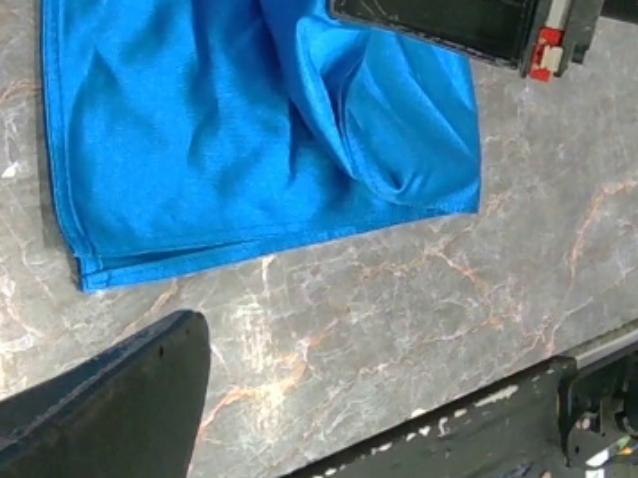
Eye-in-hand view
Of pixel (x=38, y=209) and pixel (x=464, y=380), the one sitting further away is pixel (x=464, y=380).
Of pixel (x=119, y=105) and pixel (x=574, y=184), the more distant from the viewpoint is pixel (x=574, y=184).
The distance between the camera and pixel (x=335, y=44) comes out to 38 cm.
The range from the camera to pixel (x=635, y=365) is 60 cm.
The depth of pixel (x=410, y=333) is 45 cm.
From pixel (x=119, y=105) to pixel (x=635, y=365) it is 46 cm.
The segment joining pixel (x=335, y=44) and pixel (x=574, y=184) has a length of 26 cm.
